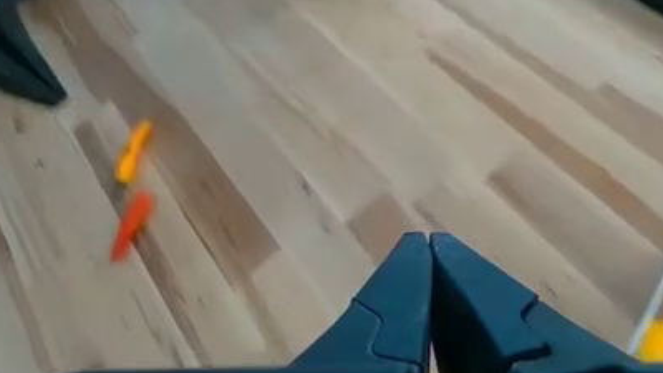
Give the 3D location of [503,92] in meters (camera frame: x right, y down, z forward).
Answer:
(0.126, -0.069, 0.383)

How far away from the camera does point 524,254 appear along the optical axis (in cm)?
33.1

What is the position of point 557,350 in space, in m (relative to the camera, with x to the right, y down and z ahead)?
(0.026, 0.019, 0.060)

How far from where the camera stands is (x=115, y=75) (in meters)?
0.517

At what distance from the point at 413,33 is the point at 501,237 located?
7.34 inches

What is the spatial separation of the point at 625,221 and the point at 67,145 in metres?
0.455

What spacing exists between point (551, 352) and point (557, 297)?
28.2 cm

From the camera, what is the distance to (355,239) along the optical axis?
0.372 m

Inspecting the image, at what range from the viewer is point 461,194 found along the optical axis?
0.361m

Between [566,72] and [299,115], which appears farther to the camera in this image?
[299,115]

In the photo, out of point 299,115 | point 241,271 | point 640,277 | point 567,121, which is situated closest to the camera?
point 640,277

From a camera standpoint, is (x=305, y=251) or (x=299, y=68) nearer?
(x=305, y=251)

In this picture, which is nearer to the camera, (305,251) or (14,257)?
(305,251)

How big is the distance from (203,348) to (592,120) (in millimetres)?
306

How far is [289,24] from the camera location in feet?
1.568

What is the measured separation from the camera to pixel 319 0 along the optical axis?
479 millimetres

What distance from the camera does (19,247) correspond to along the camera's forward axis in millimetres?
463

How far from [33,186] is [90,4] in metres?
0.209

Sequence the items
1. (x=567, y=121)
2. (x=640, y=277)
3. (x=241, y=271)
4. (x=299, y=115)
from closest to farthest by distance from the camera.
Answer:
1. (x=640, y=277)
2. (x=567, y=121)
3. (x=241, y=271)
4. (x=299, y=115)

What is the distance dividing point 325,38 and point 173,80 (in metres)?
0.143

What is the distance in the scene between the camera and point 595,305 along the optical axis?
0.305 meters

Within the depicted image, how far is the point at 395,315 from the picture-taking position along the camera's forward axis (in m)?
0.071

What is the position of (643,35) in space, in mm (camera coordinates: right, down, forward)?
(227, -109, 365)
